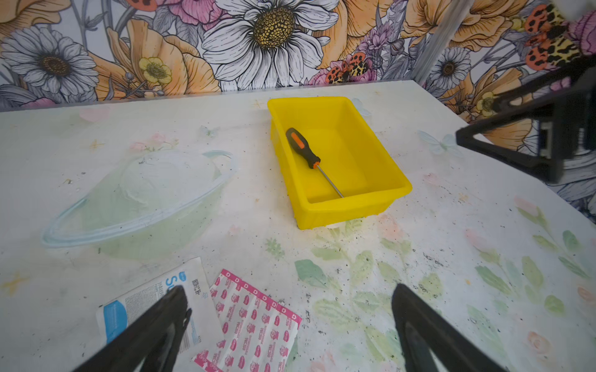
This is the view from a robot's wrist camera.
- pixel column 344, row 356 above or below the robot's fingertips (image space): below
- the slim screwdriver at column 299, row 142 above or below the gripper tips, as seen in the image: above
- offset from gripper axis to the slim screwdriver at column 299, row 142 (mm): right by 18; down by 38
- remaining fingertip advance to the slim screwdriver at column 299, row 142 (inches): 14
